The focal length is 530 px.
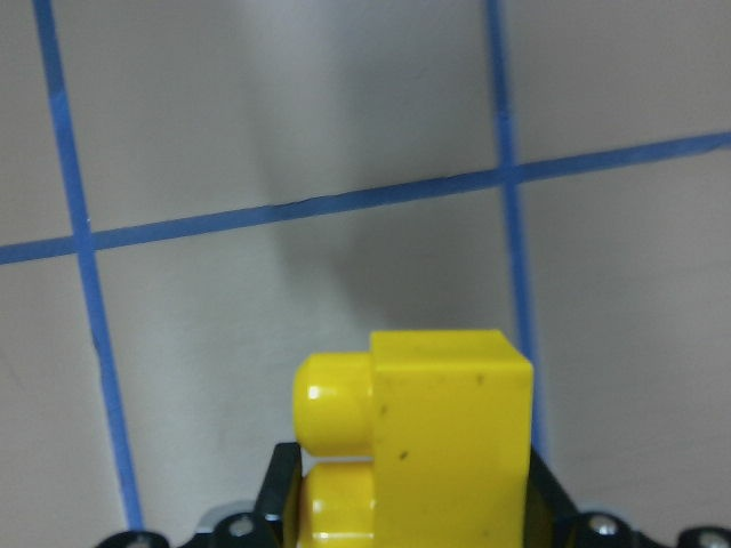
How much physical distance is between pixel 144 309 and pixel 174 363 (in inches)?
1.33

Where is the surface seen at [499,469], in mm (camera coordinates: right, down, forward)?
(31, 46, 125)

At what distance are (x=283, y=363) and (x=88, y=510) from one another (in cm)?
14.0

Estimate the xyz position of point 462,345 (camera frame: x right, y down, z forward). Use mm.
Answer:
(24, 18, 136)

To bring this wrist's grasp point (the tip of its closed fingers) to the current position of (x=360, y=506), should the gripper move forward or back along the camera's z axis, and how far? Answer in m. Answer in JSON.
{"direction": "back", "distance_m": 0.028}

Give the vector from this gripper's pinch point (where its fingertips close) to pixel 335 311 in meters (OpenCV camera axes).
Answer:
(-0.031, -0.038, 0.133)

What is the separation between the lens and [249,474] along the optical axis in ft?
0.984

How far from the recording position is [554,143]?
287 millimetres

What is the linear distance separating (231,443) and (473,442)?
209mm

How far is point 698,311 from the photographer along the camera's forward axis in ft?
0.974

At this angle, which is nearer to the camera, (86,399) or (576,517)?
(576,517)

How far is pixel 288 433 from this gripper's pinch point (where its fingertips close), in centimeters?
15.2

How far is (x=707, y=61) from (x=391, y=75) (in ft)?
0.562

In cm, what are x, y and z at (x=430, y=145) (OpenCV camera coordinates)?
(3.3, -7.1, 28.6)

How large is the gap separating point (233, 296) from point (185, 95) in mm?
110

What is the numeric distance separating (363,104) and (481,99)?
0.207ft

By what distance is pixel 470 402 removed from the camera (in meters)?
0.122

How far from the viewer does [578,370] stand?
11.76 inches

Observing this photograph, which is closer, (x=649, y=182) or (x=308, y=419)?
(x=308, y=419)

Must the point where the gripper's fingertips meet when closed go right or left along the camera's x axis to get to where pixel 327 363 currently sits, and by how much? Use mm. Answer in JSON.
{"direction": "left", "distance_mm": 23}

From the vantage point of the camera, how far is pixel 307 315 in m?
0.293

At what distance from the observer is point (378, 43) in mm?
280

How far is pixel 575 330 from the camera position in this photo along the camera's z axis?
29.7 centimetres

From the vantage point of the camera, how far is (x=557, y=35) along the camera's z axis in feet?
0.924
